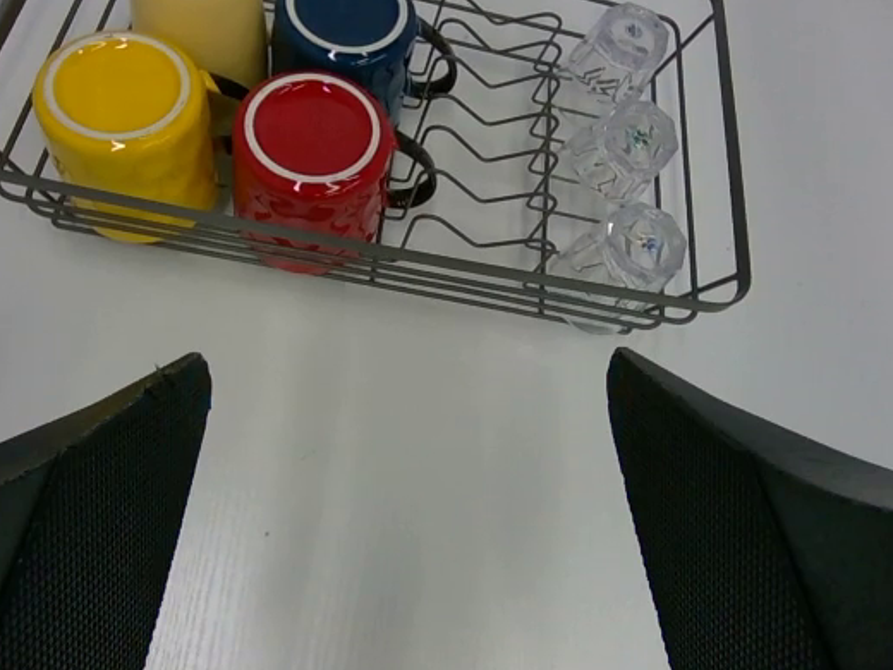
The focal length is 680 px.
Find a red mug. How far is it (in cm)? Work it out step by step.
Pixel: (315, 140)
Edges: (321, 233), (348, 81)
Size in pixels = sqrt((348 - 321)^2 + (233 - 81)^2) = 154 px
Real size ≈ 8.2 cm
Distance from the camera = focal length * real size / size in pixels = 680 * 8.2 / 154 = 36.2 cm
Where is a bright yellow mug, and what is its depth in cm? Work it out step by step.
Pixel: (119, 97)
Edges: (115, 191), (146, 36)
Size in pixels = sqrt((146 - 115)^2 + (191 - 36)^2) = 158 px
Real size ≈ 8.3 cm
Distance from the camera = focal length * real size / size in pixels = 680 * 8.3 / 158 = 35.7 cm
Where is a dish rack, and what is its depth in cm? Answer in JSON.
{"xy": [478, 244], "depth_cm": 45.8}
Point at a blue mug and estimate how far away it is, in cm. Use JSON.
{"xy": [349, 21], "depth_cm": 38.1}
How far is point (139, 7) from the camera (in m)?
0.36
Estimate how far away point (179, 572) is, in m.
0.35
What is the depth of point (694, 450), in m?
0.10
